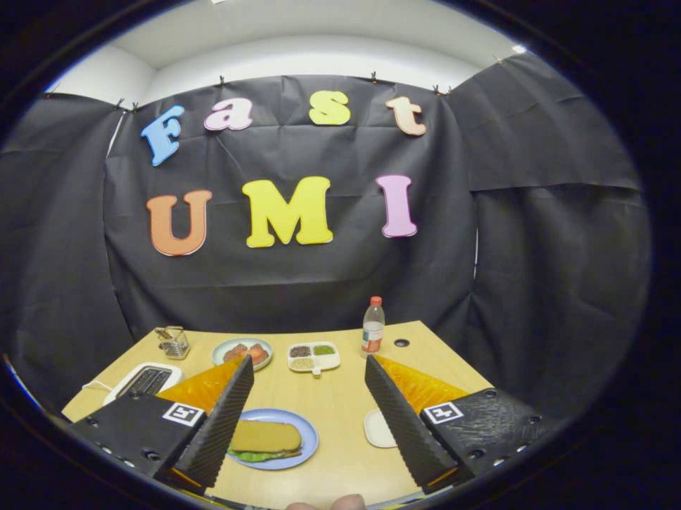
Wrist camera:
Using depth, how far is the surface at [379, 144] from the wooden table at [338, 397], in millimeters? 1080
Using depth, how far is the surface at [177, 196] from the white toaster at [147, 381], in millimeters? 853
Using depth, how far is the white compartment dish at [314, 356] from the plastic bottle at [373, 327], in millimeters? 209
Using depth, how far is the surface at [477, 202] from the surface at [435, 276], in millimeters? 475
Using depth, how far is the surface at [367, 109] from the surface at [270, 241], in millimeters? 857
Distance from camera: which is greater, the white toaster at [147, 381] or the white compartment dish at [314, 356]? white compartment dish
